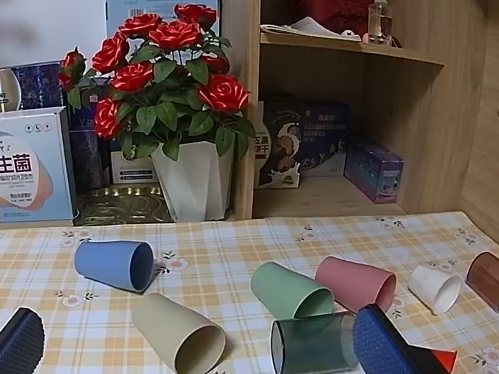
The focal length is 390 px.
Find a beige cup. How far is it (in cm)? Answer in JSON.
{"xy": [199, 354], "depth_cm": 42.5}
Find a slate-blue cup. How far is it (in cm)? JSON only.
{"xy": [120, 263], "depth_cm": 51.3}
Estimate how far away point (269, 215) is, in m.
0.823
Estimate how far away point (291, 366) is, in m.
0.374
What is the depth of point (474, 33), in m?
0.609
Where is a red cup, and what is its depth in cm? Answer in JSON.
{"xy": [355, 283], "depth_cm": 47.1}
